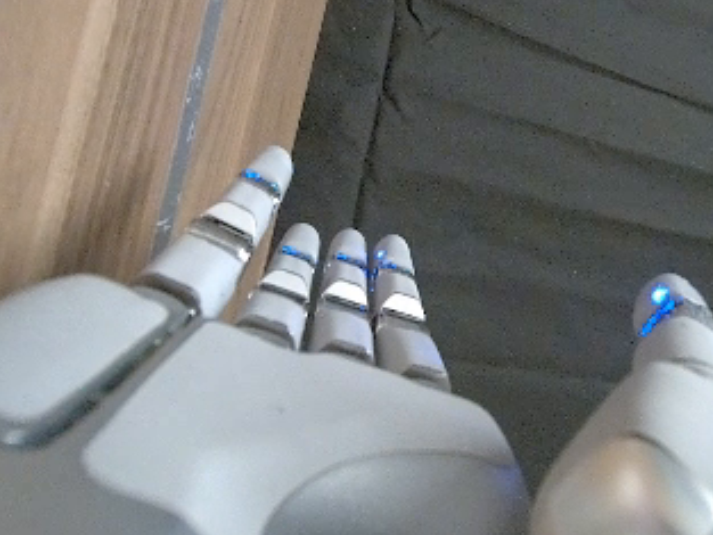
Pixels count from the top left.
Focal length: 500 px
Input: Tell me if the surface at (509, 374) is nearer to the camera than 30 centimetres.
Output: No.
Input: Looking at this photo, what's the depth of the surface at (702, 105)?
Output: Roughly 60.8 centimetres.
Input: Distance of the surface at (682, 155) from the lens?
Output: Roughly 61.5 centimetres.
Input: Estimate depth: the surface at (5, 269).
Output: Roughly 14.8 centimetres.
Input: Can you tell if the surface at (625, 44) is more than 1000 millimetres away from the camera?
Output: No.
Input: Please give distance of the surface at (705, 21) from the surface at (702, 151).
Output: Roughly 16.2 centimetres.
